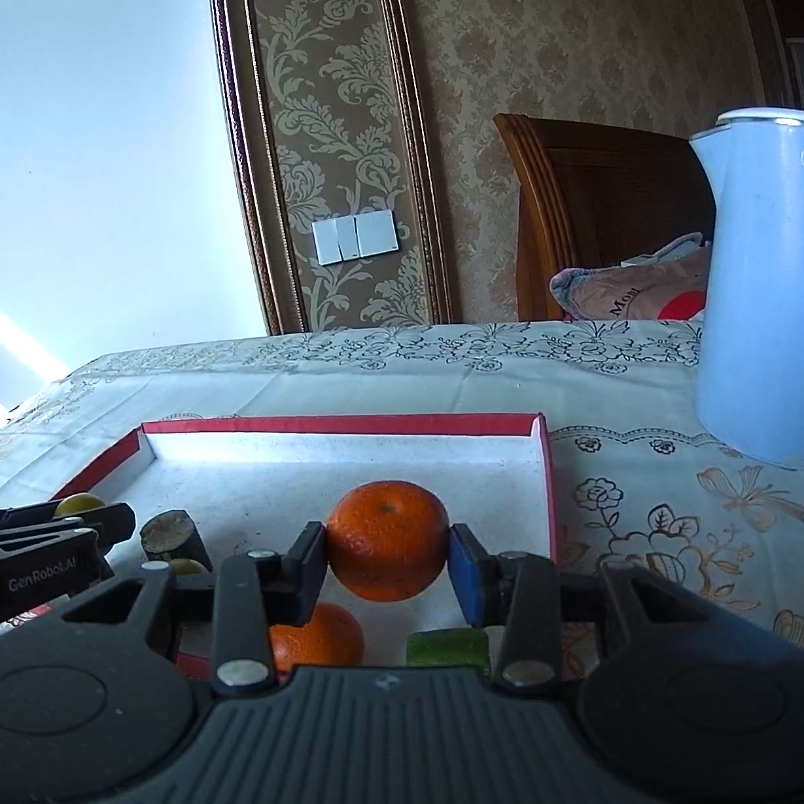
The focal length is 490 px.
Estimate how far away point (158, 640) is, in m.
0.067
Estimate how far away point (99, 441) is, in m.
0.442
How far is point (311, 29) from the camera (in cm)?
75.3
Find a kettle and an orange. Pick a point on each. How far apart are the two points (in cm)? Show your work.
Kettle: pixel (794, 347), depth ≈ 22.4 cm
Orange: pixel (387, 530), depth ≈ 13.2 cm
Offset across the image ≈ 26.6 cm
Depth offset = 22.4 - 13.2 = 9.2 cm
Total distance = √(offset across the image² + depth offset²) = √(26.6² + 9.2²) = 28.1 cm
